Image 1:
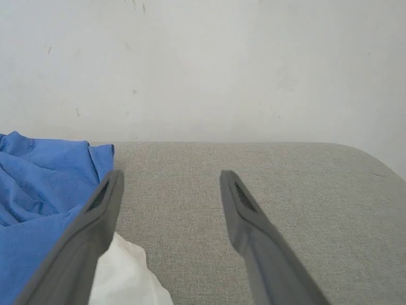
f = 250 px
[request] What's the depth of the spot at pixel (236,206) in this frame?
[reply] 3.5 inches.
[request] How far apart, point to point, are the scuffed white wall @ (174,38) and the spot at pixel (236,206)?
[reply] 16.8 inches.
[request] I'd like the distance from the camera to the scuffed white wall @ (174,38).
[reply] 17.6 inches.
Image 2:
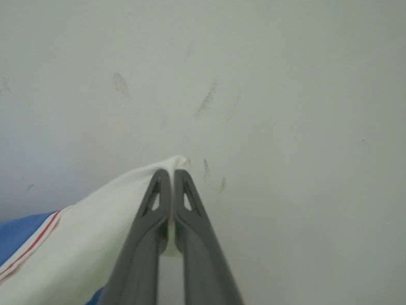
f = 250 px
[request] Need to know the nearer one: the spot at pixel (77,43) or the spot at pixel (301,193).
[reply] The spot at pixel (77,43).
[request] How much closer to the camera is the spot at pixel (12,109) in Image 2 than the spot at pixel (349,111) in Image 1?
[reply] 16.1 inches.
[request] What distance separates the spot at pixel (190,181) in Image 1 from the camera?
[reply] 13.1 inches.
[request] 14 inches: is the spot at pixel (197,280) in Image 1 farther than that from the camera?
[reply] No.
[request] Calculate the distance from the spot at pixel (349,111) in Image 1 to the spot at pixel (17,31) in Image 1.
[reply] 26.8 inches.
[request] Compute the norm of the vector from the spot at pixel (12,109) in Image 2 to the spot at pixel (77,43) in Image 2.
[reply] 3.1 inches.
